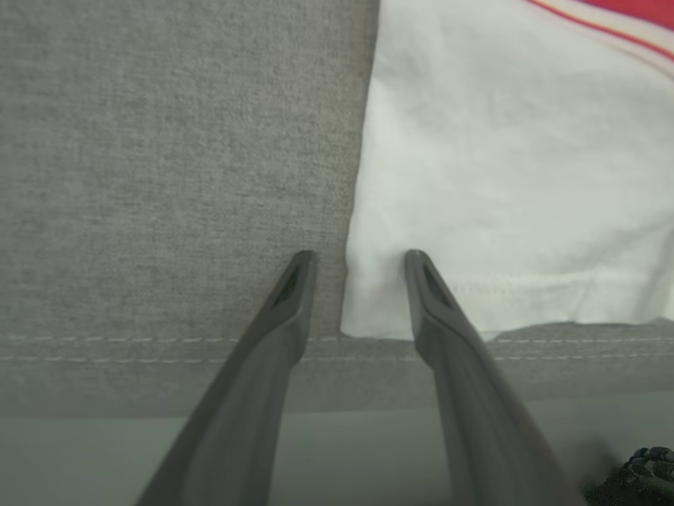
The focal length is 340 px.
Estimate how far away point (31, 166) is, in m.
0.085
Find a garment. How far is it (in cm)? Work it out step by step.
Position in the image: (554, 169)
Opposite edges: (562, 320), (576, 26)
Span in the image = √((576 - 562)² + (320 - 26)²) = 294 px
Actual span ≈ 9.0 cm
Depth = focal length × actual span / span in the image = 340 × 9.0 / 294 = 10.4 cm
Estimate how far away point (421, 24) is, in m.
0.088
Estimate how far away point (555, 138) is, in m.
0.104
